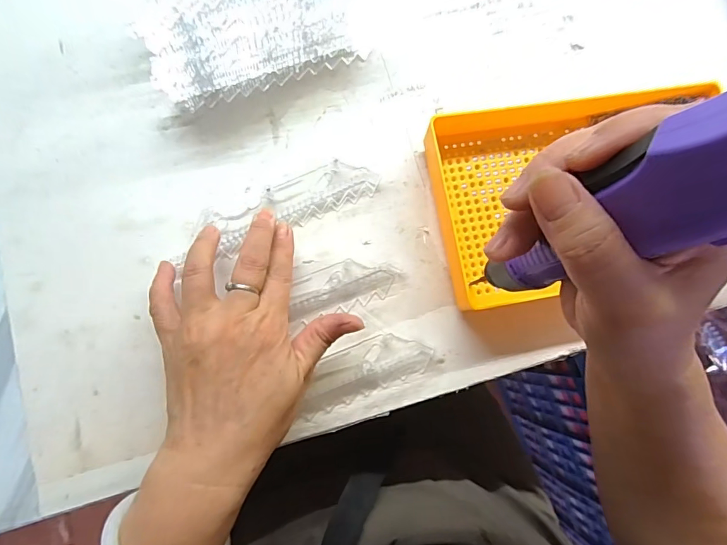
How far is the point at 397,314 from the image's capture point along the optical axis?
0.336 metres

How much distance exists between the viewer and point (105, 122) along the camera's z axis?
33.8 centimetres

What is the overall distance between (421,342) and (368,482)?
12.6 cm

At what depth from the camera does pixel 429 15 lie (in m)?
0.381

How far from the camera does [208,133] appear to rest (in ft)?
1.135

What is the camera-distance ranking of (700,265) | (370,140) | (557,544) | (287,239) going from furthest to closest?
(557,544)
(370,140)
(287,239)
(700,265)

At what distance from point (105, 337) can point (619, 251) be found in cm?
32.3

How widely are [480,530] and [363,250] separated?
0.818ft

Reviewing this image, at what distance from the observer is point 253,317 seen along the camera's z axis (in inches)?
10.62

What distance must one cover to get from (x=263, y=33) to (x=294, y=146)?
0.085 m

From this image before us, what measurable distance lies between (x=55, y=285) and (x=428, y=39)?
0.354 m

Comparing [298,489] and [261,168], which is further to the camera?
[298,489]

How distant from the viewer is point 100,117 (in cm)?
33.7

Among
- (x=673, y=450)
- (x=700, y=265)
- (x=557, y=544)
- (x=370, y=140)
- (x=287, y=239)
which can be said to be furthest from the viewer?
(x=557, y=544)

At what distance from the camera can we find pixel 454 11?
38.4cm

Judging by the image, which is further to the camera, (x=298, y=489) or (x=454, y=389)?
(x=298, y=489)

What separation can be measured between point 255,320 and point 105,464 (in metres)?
0.157

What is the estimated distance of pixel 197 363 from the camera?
0.841ft

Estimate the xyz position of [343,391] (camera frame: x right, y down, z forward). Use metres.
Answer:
(-0.015, 0.087, 0.322)

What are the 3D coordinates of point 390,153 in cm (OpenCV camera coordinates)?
(2.2, -9.8, 35.8)

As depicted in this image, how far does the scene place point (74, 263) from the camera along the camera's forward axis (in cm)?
31.7

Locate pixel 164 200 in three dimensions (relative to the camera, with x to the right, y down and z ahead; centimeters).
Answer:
(-15.2, -5.5, 33.4)

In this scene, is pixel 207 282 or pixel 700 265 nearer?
pixel 700 265
